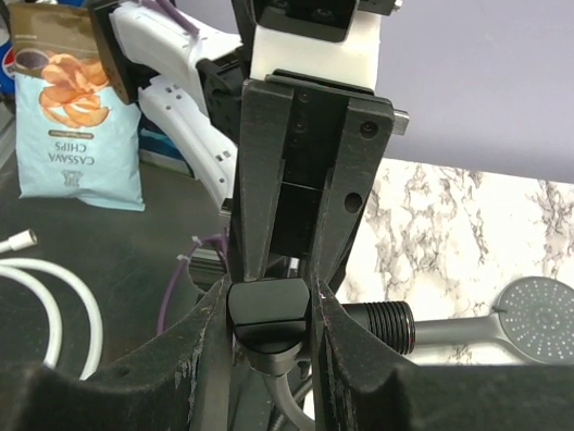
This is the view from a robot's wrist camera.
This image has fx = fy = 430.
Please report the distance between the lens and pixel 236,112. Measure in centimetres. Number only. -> 31.9
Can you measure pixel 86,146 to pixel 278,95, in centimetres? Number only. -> 51.1
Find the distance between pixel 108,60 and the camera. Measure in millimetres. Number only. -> 494
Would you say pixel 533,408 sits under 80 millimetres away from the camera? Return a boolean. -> True
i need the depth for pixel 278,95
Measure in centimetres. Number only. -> 18.5
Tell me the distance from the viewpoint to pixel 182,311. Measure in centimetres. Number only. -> 55.2
